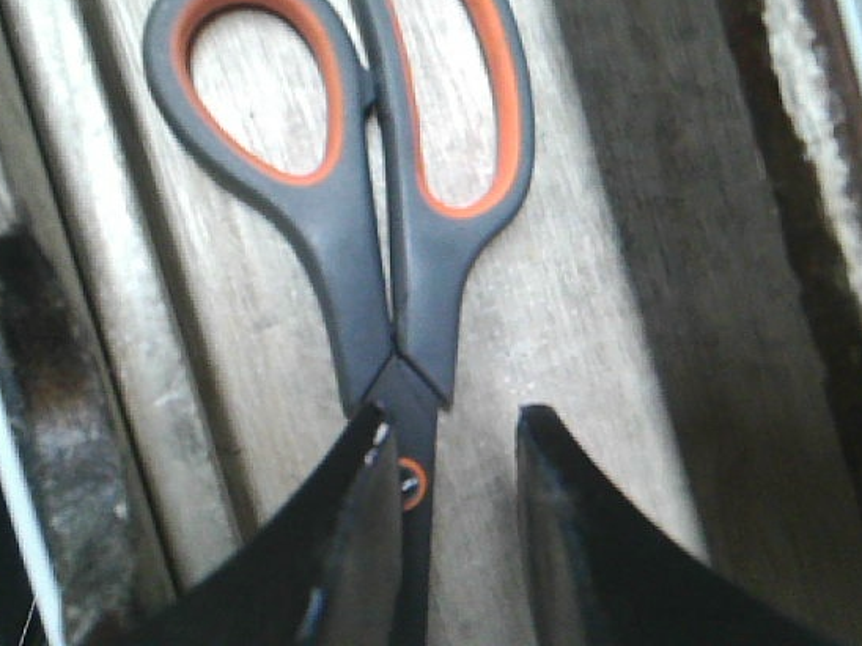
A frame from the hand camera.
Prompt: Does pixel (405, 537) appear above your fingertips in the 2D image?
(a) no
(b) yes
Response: a

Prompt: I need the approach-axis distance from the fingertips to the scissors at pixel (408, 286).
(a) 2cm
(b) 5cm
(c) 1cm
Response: b

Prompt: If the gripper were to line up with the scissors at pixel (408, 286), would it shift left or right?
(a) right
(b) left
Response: b

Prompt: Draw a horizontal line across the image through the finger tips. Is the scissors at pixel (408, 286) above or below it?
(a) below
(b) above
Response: b

